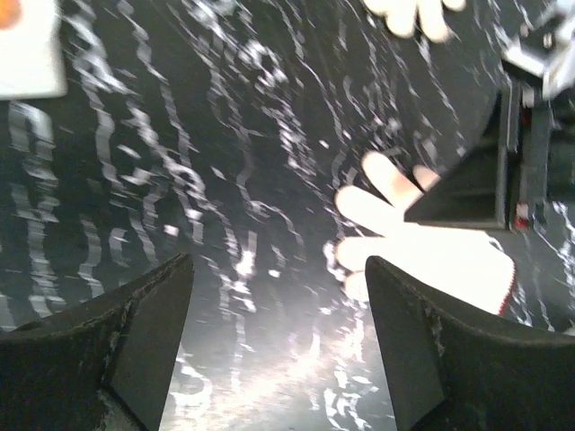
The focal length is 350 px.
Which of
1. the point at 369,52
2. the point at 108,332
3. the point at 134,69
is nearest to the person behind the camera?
the point at 108,332

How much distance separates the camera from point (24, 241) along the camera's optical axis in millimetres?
241

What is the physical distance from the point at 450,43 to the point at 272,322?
357 millimetres

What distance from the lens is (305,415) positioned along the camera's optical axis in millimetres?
294

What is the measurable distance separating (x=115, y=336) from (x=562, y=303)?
496 millimetres

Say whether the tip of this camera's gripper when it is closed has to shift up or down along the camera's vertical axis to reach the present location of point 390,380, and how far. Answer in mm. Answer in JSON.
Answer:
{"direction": "down", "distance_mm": 35}

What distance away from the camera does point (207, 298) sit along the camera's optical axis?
27.7 cm

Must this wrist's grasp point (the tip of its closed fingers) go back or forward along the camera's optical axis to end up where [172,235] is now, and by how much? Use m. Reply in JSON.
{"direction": "forward", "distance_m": 0.124}

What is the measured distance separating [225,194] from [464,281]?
250mm

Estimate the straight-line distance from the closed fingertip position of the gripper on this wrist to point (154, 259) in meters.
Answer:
0.152

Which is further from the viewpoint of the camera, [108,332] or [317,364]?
[317,364]

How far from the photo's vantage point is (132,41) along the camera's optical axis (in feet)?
0.912

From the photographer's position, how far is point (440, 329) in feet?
0.258

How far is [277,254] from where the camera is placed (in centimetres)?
29.9

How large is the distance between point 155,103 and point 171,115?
1.5cm

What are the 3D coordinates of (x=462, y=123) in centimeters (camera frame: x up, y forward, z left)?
(10.4, 38.3, -19.9)

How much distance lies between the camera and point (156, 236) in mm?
269

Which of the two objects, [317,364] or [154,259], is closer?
[154,259]

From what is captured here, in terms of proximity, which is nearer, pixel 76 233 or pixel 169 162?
pixel 76 233

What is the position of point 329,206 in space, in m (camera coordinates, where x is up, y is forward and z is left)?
(0.011, 0.320, -0.044)

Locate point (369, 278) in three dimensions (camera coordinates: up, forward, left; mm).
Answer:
(-24, 144, -36)

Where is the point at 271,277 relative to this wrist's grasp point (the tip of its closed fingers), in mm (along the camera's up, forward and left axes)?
(-31, 146, 7)

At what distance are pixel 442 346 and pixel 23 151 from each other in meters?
0.285

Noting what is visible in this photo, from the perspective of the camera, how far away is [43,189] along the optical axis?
0.248 metres

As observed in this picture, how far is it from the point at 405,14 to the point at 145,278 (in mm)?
386

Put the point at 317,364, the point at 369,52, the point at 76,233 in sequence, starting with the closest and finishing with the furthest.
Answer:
the point at 76,233
the point at 317,364
the point at 369,52

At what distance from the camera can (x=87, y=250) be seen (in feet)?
0.830
